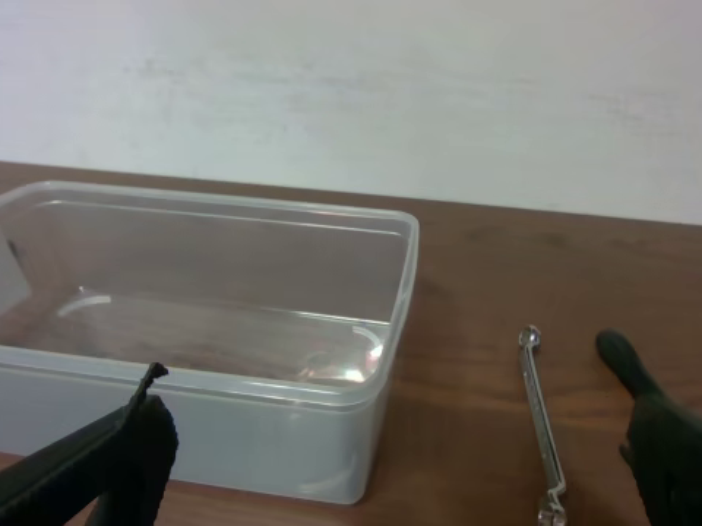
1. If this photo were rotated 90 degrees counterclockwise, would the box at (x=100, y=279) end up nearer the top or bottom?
bottom
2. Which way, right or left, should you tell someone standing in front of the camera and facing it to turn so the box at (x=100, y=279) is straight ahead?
right
